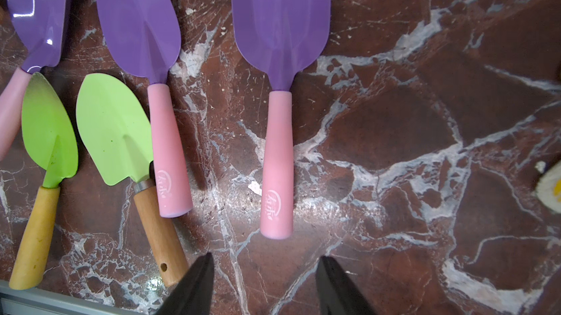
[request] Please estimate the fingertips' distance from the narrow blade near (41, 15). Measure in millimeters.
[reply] 286 mm
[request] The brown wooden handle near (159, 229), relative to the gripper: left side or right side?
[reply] left
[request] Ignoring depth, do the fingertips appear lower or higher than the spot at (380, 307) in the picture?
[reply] higher
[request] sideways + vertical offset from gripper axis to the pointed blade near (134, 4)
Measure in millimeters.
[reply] 109 mm left; 96 mm up
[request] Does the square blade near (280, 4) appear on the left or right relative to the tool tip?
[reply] right
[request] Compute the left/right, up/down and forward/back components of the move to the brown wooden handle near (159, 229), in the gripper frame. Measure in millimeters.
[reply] 93 mm left; 68 mm down; 80 mm forward
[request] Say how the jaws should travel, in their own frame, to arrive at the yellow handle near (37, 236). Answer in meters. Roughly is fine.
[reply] 0.24 m left; 0.10 m down; 0.10 m forward
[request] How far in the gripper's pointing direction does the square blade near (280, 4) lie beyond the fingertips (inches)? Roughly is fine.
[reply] 5 in
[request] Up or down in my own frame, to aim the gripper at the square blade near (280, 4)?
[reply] up
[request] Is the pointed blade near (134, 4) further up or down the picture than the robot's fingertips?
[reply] up
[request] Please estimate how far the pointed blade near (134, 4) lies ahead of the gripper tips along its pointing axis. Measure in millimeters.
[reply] 150 mm
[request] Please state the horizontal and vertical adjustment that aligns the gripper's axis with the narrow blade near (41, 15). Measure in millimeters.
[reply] 211 mm left; 89 mm up
